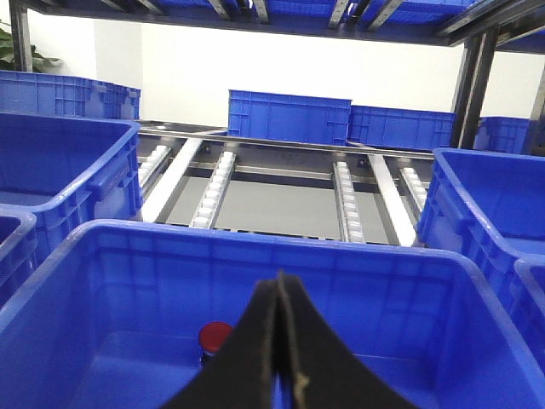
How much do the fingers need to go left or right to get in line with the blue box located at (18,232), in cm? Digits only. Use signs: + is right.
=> -26.8
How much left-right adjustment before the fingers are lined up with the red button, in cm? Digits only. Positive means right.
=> -6.4
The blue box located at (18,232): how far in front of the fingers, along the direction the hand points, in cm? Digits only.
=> 30.0
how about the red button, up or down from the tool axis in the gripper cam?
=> down
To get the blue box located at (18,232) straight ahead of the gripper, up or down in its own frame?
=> down
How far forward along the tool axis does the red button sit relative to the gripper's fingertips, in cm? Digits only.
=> 27.1
